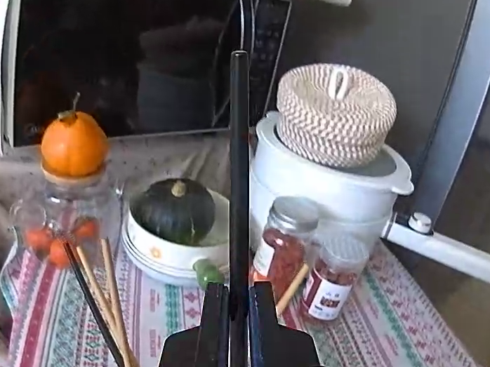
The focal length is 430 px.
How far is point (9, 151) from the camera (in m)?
0.568
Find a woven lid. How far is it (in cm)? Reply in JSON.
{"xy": [334, 161], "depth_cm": 54.3}
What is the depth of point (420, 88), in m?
0.735
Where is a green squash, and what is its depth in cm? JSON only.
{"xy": [176, 217], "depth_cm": 53.6}
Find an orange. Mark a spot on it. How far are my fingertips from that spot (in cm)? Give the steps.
Where the fingertips would meet: at (239, 297), depth ≈ 13.1 cm
Orange: at (74, 147), depth ≈ 47.0 cm
Forward = object depth - fingertip depth = 47.0 - 13.1 = 33.9 cm
Right of the fingertips ≈ -19.0 cm
Down from the fingertips ≈ -7.8 cm
Straight-line distance = √(forward² + right² + down²) = √(33.9² + (-19.0)² + (-7.8)²) = 39.6 cm
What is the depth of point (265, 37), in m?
0.710
